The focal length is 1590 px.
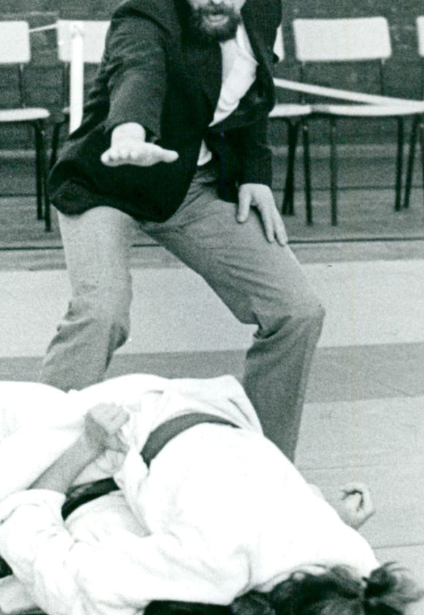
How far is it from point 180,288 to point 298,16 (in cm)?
570

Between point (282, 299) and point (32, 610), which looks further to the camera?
point (282, 299)

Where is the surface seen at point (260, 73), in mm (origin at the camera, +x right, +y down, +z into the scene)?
(136, -652, 4450)

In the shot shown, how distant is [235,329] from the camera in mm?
7119

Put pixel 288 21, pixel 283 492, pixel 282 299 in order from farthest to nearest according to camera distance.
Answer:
pixel 288 21, pixel 282 299, pixel 283 492

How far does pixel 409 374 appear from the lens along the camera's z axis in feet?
19.8

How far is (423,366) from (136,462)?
2.84m

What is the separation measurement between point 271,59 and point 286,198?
19.6ft

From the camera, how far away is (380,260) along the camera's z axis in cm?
864

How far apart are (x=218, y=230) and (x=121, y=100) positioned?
53 cm

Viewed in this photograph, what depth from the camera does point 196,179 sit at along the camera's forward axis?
4519mm

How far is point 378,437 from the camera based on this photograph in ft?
17.2

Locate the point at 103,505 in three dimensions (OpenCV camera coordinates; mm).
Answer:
(-246, 447, 3586)

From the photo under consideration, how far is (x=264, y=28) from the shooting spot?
176 inches

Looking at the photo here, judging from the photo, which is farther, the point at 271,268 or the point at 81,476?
the point at 271,268

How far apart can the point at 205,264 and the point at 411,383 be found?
1.65m

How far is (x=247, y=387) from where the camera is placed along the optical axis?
4.46 meters

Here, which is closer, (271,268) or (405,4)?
(271,268)

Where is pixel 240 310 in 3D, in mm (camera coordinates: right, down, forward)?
(79, 7, 4471)

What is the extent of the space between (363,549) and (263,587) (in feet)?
0.86

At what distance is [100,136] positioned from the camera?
4430 mm

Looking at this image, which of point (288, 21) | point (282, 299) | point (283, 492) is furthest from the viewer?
point (288, 21)

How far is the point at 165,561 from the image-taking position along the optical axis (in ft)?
10.4
